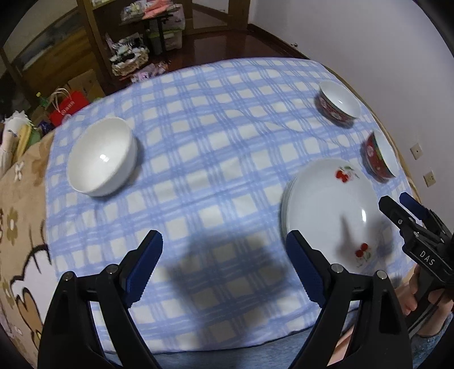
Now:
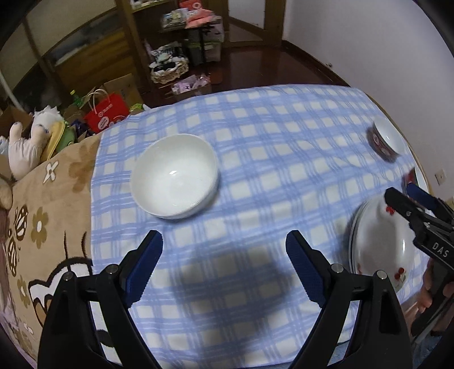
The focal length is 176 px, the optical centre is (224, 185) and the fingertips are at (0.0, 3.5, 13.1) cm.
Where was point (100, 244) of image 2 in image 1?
[52, 228]
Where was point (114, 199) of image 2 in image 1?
[61, 186]
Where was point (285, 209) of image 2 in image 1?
[201, 178]
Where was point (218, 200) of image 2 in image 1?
[140, 175]
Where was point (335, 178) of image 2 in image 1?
[264, 143]
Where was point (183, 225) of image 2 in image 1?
[110, 201]
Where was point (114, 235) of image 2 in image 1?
[61, 218]
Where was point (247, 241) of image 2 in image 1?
[165, 213]
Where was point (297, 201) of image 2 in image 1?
[214, 169]
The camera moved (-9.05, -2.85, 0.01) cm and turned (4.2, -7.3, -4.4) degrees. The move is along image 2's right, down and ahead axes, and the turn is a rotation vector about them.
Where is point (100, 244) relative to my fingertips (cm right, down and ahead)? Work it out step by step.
In image 1: (52, 228)
Lens distortion: too large to triangulate
Depth by eye ≈ 23.5 cm
Right of the camera ≈ -21.6 cm
Down from the camera ≈ 10.3 cm
Offset = (right, down, depth) − fingertips = (-21.6, 10.3, 23.5) − (0.0, 3.5, 13.1) = (-21.6, 6.8, 10.4) cm
Would closing now pinch that exact spot? no
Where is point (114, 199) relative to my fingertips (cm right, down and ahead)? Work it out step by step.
In image 1: (61, 186)
Lens distortion: too large to triangulate
Depth by eye ≈ 27.1 cm
Right of the camera ≈ -20.0 cm
Down from the camera ≈ 2.7 cm
Offset = (right, down, depth) − fingertips = (-20.0, 2.7, 27.1) − (0.0, 3.5, 13.1) = (-20.0, -0.8, 14.0) cm
Would closing now pinch that exact spot? no
